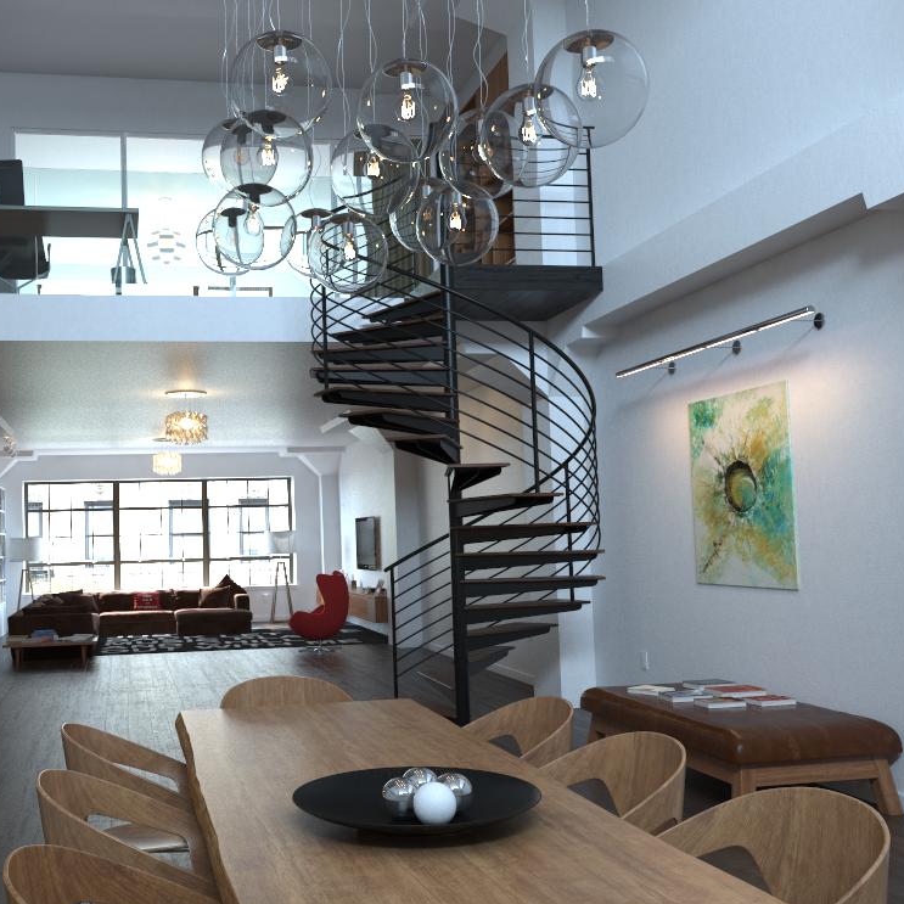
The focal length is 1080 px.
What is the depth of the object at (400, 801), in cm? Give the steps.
Edge pixels: (398, 777), (398, 820)
Actual size ≈ 10.2 cm
Size in the image = 820 − 777 = 43 px
Distance = focal length × actual size / size in the image = 1080 × 10.2 / 43 = 256.2 cm
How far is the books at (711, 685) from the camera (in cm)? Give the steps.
Edge pixels: (682, 686), (734, 683)
Actual size ≈ 31.9 cm
Size in the image = √((734 − 682)² + (686 − 683)²) = 52 px
Distance = focal length × actual size / size in the image = 1080 × 31.9 / 52 = 662.5 cm
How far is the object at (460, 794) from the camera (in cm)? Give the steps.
Edge pixels: (446, 771), (467, 808)
Actual size ≈ 10.2 cm
Size in the image = √((467 − 446)² + (808 − 771)²) = 43 px
Distance = focal length × actual size / size in the image = 1080 × 10.2 / 43 = 256.2 cm
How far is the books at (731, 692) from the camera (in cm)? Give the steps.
Edge pixels: (704, 690), (766, 690)
Actual size ≈ 36.1 cm
Size in the image = 766 − 704 = 62 px
Distance = focal length × actual size / size in the image = 1080 × 36.1 / 62 = 628.8 cm
